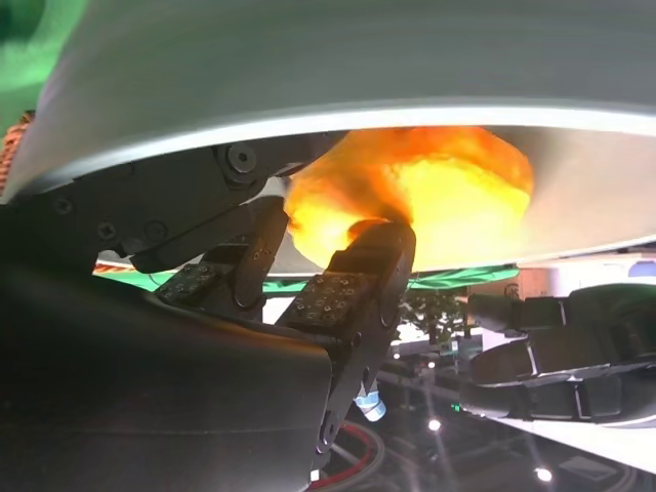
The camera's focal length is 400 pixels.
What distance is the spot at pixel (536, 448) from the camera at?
Estimated at 414.8 centimetres.

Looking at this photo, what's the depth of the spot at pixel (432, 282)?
Roughly 109.9 centimetres from the viewpoint.

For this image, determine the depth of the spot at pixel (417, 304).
That's 418.9 centimetres.

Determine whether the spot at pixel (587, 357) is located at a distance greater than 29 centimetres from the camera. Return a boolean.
false

